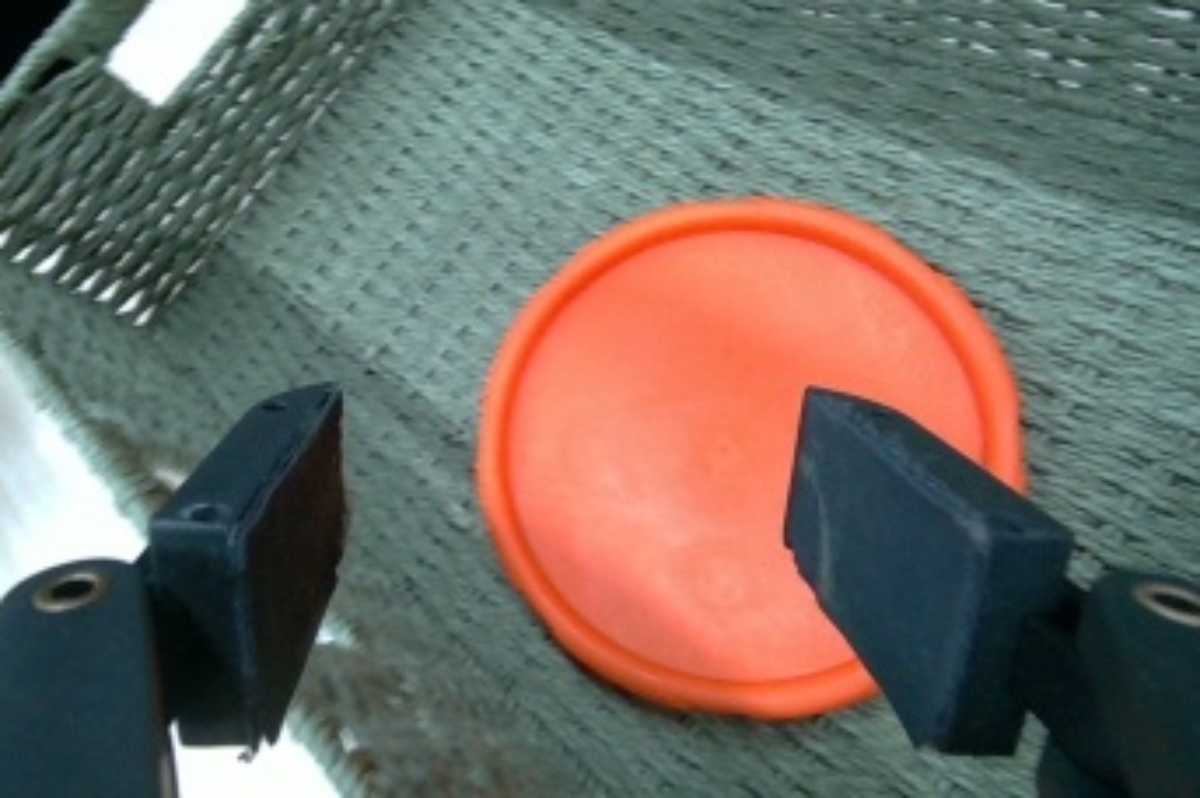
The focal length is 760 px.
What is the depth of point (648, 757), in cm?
21.7
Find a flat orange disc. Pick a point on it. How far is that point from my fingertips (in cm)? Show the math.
Where the fingertips would meet: pixel (552, 422), depth ≈ 11.2 cm
Flat orange disc: pixel (746, 449), depth ≈ 22.4 cm
Forward = object depth − fingertip depth = 22.4 − 11.2 = 11.2 cm
Right of the fingertips ≈ 6.6 cm
Down from the fingertips ≈ 1.5 cm
Distance = √(forward² + right² + down²) = √(11.2² + 6.6² + 1.5²) = 13.1 cm
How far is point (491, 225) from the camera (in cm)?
30.7
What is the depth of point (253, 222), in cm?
36.3
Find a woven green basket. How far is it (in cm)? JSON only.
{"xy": [593, 117], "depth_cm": 30.5}
